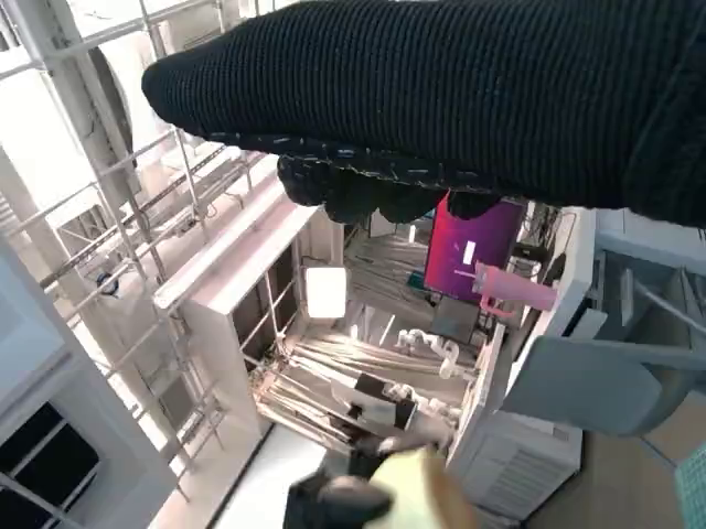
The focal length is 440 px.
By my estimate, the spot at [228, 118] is 3.3 in from the camera.
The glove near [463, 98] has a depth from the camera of 2.6 in.
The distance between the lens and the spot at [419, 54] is 2.7 in.
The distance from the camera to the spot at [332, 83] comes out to 2.9 in.
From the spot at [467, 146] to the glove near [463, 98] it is 0.3 in.
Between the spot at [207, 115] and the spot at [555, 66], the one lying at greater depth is the spot at [207, 115].
